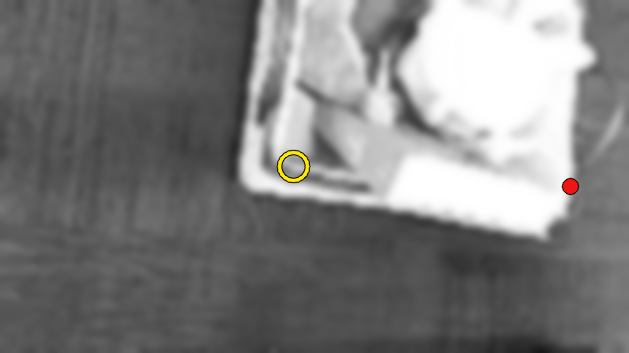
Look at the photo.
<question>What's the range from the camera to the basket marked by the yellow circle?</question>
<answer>40.2 cm</answer>
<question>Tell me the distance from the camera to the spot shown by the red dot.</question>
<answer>51.5 cm</answer>
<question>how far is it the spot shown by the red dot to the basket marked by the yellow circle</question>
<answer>35.9 cm</answer>
